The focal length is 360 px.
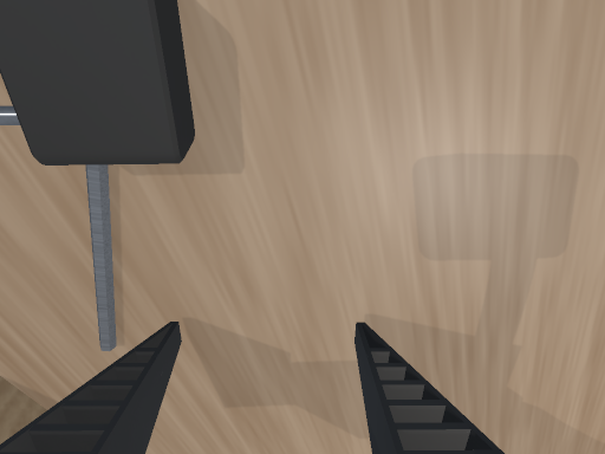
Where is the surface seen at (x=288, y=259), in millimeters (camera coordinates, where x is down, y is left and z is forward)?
(11, 5, 128)

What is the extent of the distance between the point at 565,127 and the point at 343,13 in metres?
0.076

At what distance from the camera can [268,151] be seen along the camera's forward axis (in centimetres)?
10.7

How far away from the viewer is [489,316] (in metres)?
0.152

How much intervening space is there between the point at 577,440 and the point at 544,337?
0.107 meters

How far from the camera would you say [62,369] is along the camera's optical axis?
14.8cm

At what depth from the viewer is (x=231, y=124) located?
10.2 centimetres

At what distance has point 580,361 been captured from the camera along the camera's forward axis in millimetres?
174

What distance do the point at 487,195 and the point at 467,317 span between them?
0.057m

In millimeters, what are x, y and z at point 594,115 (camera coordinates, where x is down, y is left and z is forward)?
(-34, -88, 110)

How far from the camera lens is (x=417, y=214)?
0.123 metres

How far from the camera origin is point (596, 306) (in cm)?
15.5

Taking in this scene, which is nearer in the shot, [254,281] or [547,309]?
[254,281]

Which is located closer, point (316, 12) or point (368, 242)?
point (316, 12)

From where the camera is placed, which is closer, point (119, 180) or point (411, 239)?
point (119, 180)

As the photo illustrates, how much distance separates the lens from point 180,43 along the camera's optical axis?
0.087 meters

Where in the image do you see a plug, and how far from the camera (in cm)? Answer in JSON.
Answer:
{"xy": [97, 80], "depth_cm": 7.3}

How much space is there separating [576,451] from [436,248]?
0.644ft
